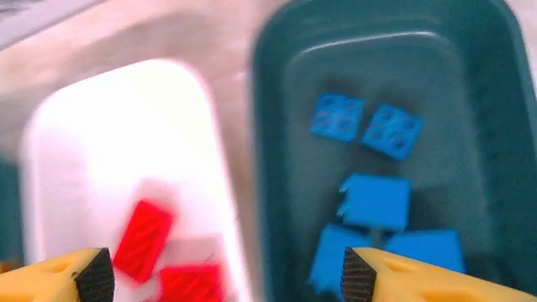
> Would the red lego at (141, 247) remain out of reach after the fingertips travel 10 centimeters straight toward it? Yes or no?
Yes.
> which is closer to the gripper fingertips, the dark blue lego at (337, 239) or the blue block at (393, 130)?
dark blue lego
